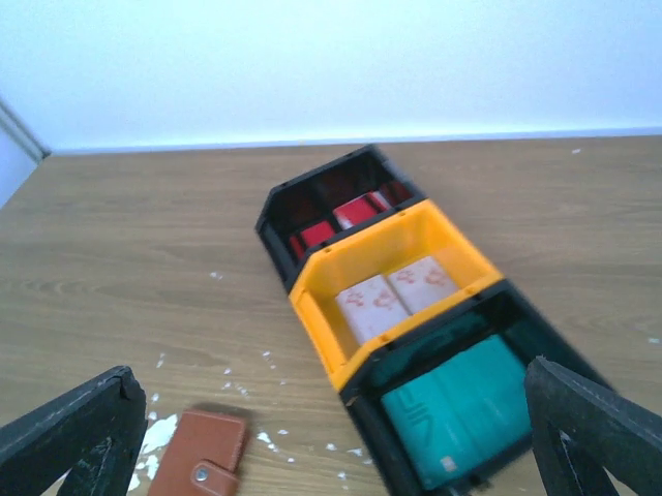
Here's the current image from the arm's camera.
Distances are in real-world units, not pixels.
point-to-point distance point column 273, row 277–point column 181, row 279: 12.7 centimeters.
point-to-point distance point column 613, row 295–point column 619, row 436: 42.9 centimeters.
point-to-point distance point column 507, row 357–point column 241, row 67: 51.7 centimeters.
